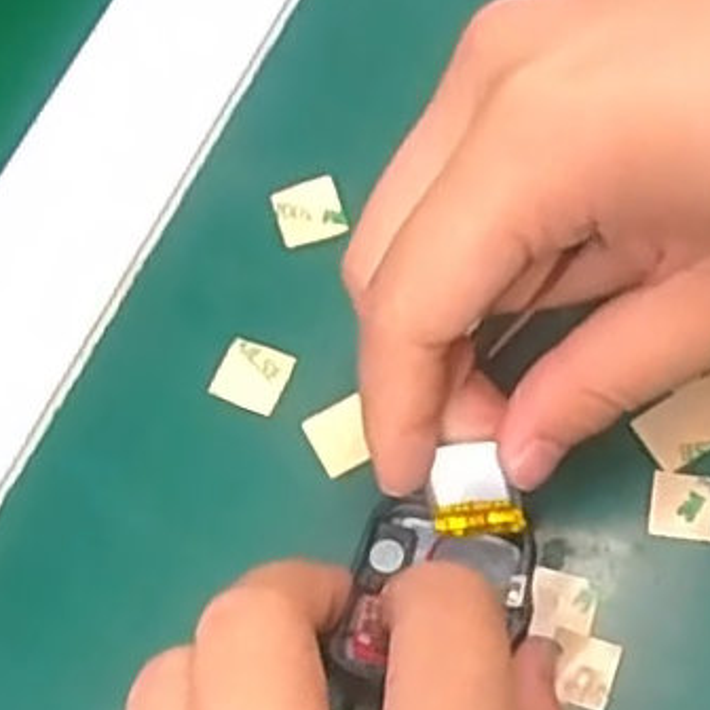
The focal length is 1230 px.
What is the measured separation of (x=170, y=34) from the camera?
0.328 metres

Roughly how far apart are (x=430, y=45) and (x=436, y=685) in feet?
0.613

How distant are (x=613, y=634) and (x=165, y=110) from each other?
169mm

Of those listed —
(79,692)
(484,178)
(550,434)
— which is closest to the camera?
(484,178)

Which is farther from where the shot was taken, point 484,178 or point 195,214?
point 195,214

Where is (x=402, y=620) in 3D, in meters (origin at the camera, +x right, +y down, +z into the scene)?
(0.008, 0.044, 0.199)

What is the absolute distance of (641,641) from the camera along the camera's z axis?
0.834ft

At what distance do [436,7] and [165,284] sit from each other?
0.328ft

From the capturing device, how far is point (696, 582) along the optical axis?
25.8cm

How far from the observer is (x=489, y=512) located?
25.0cm

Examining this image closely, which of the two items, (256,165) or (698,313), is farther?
(256,165)

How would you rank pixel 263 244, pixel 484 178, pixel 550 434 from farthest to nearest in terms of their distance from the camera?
pixel 263 244, pixel 550 434, pixel 484 178

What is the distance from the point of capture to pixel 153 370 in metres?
0.286

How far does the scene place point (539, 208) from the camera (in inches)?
7.94

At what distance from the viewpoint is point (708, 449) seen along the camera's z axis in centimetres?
27.0

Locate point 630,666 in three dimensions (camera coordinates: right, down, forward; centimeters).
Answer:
(5.9, 6.6, 25.2)

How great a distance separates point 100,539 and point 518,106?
141 mm

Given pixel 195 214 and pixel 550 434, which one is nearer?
pixel 550 434

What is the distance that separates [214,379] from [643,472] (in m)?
0.100

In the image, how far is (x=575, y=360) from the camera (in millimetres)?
231

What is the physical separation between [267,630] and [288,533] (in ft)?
0.282

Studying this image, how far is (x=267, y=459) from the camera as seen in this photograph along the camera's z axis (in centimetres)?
28.4

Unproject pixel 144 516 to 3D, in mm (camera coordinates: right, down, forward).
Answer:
(-47, 37, 283)
